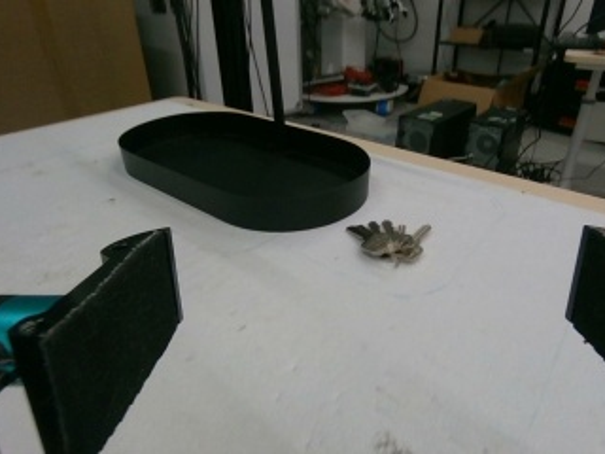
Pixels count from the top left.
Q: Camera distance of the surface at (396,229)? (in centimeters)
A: The depth is 32.3 centimeters.
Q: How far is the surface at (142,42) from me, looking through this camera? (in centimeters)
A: It's about 219.5 centimeters away.
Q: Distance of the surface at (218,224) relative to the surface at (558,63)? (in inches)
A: The distance is about 104.3 inches.
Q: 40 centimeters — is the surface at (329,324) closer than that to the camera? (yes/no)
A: yes
